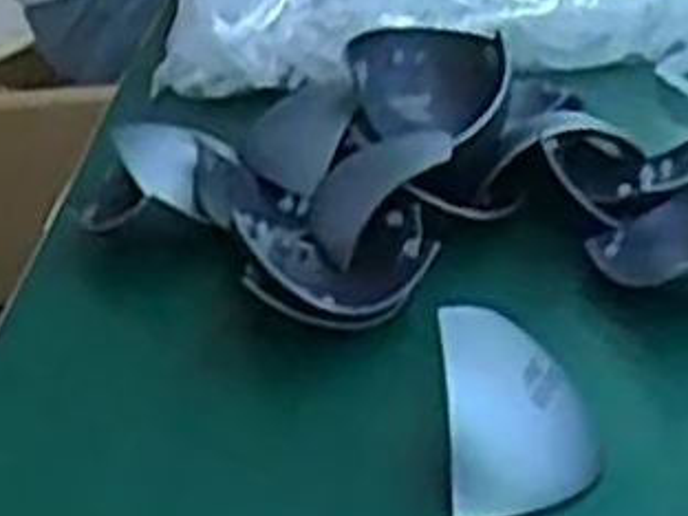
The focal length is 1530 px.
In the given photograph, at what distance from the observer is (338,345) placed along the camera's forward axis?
49.0 centimetres

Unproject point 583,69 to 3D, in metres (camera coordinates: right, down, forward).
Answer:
(0.098, -0.077, 0.642)

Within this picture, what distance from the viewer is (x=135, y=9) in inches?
48.78

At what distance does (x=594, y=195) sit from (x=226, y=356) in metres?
0.13

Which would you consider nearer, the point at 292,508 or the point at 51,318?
the point at 292,508

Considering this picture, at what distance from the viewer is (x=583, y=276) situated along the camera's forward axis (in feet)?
1.63

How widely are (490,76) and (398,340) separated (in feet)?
0.39

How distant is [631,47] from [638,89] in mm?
17

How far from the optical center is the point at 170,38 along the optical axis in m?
0.70

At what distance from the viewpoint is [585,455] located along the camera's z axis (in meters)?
0.42

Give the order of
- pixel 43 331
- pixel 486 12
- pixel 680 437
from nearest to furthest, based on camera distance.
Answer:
pixel 680 437
pixel 43 331
pixel 486 12

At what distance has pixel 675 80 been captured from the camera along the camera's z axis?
0.63 metres

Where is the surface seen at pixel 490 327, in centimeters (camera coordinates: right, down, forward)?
(4.1, 1.9, 42.8)

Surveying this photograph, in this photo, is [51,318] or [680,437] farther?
[51,318]

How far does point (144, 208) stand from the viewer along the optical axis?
0.54 m

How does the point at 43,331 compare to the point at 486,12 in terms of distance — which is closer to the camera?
the point at 43,331

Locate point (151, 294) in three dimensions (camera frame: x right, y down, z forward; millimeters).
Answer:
(-67, 13, 529)

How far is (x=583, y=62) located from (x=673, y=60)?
0.119 ft

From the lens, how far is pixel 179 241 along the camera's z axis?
0.53 meters

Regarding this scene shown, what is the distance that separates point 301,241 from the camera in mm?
521

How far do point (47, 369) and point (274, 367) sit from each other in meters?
0.08

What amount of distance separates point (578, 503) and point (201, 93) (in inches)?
12.24

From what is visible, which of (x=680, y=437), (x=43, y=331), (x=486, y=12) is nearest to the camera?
(x=680, y=437)
